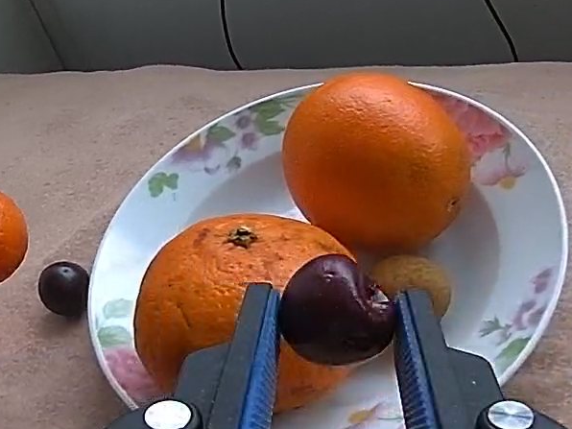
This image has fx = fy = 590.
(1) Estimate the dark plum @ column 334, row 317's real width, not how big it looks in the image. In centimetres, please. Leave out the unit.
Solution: 2
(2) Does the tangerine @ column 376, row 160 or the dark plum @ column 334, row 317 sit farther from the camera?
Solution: tangerine
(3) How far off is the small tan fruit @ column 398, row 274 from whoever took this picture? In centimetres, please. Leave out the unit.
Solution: 19
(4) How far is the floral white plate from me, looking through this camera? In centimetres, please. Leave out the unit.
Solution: 20
